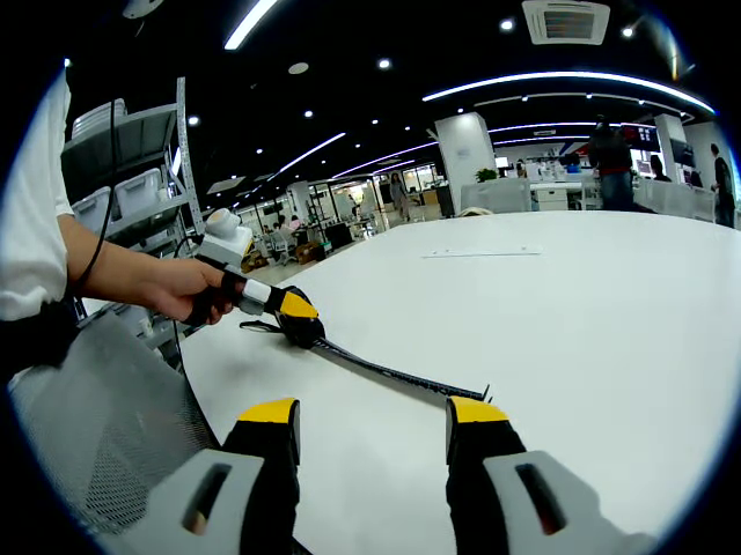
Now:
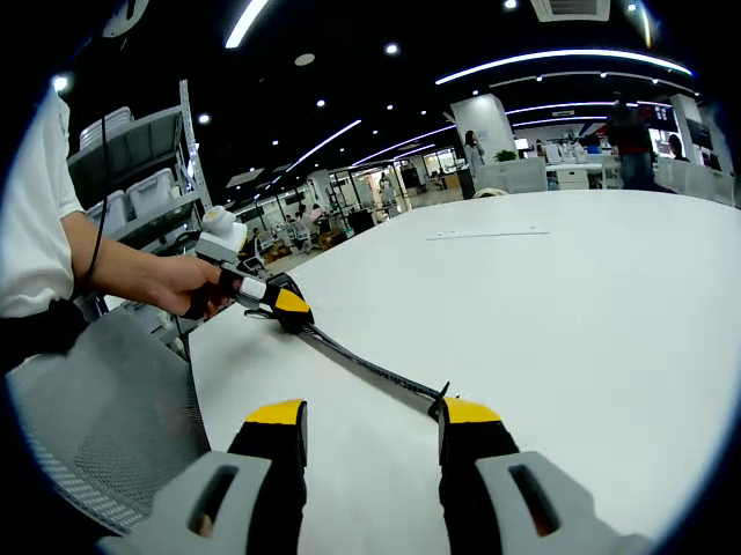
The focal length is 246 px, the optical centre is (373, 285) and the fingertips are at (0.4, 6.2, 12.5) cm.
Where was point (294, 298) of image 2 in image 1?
[301, 303]
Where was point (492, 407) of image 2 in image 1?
[500, 408]
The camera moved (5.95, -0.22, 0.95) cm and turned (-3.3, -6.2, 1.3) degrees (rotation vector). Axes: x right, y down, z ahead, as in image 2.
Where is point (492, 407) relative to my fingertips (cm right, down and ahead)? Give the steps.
In image 1: (500, 408)
Lens distortion: too large to triangulate
Depth ≈ 13.9 cm
Right of the camera ≈ 8.1 cm
Down from the camera ≈ 8.3 cm
Offset = (right, down, depth) - fingertips = (8.1, 8.3, 13.9) - (0.4, 6.2, 12.5) = (7.7, 2.1, 1.4) cm
Would closing now pinch that exact spot? no
